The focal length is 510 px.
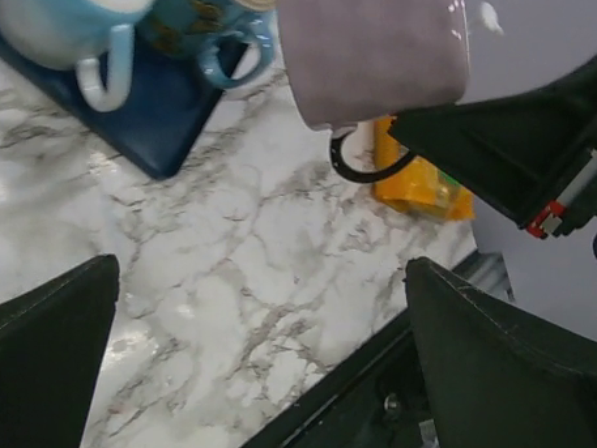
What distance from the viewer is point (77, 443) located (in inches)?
4.76

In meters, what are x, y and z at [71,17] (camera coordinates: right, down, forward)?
(-0.146, -0.132, 0.316)

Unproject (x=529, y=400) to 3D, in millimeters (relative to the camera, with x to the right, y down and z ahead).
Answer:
(34, 26, 77)

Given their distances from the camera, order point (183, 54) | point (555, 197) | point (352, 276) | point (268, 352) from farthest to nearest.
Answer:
1. point (352, 276)
2. point (268, 352)
3. point (183, 54)
4. point (555, 197)

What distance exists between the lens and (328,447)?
0.543 meters

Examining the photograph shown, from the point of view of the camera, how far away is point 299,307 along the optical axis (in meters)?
0.539

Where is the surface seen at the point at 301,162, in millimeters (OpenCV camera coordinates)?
(3, -69, 568)

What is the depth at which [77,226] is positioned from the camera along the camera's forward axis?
0.380m

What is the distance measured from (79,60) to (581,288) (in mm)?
799

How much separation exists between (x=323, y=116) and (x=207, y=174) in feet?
0.757

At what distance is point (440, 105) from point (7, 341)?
23.3 cm

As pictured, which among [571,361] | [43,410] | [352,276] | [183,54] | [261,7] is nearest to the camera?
[571,361]

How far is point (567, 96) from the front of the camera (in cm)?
24.2

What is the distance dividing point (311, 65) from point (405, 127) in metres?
0.064

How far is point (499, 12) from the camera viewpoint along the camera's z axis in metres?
0.767

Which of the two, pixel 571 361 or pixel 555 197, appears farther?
pixel 555 197

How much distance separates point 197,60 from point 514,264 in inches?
25.89

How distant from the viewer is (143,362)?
40.6cm

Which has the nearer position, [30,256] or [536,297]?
[30,256]

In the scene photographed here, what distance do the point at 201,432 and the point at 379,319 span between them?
0.906 ft

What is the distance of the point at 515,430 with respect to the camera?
0.269ft

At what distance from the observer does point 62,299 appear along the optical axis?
11.0cm

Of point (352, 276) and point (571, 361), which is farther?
point (352, 276)
